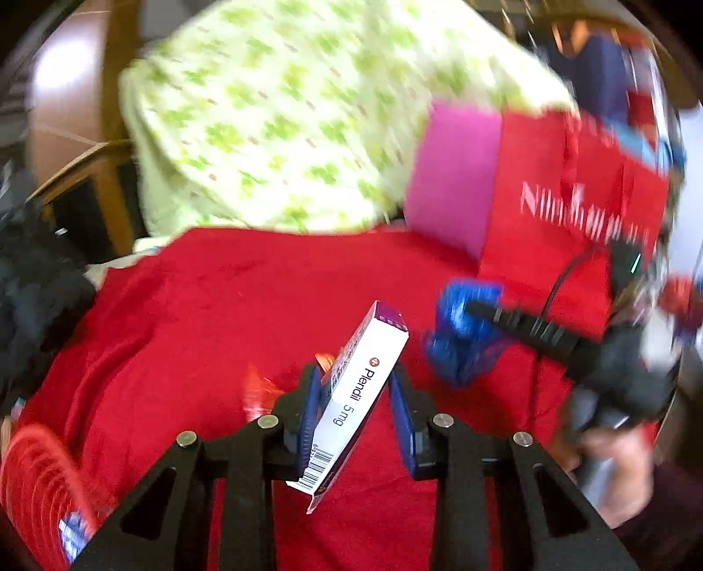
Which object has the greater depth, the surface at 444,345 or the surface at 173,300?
the surface at 173,300
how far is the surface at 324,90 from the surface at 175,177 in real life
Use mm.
603 millimeters
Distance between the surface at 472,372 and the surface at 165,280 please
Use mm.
574 millimeters
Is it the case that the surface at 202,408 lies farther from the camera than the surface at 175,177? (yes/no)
no
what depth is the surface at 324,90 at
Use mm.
731 millimeters
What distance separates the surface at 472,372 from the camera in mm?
227 millimeters
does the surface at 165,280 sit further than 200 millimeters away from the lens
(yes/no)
yes
